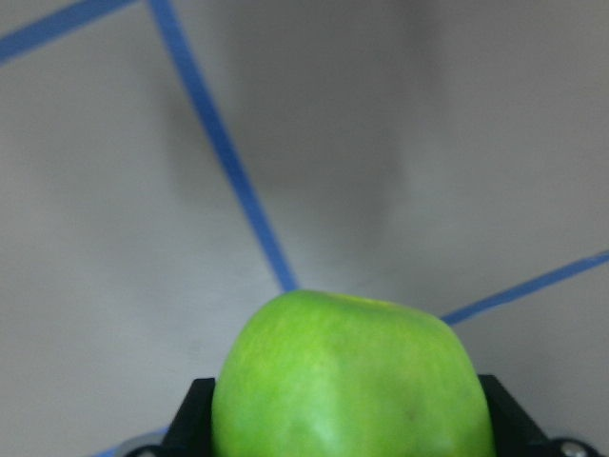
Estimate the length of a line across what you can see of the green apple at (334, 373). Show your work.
Physical span ≈ 8.3 cm
Opposite edges: (220, 373), (475, 373)
Span in the image = 475 - 220 = 255 px
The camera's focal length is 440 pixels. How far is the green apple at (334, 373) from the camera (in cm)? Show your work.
Distance = focal length × physical span / span in the image = 440 × 8.3 / 255 = 14.3 cm
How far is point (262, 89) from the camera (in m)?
0.22
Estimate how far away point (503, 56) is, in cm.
22.9
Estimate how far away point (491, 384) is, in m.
0.14
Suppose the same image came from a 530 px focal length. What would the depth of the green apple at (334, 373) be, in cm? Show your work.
Distance = focal length × physical span / span in the image = 530 × 8.3 / 255 = 17.3 cm
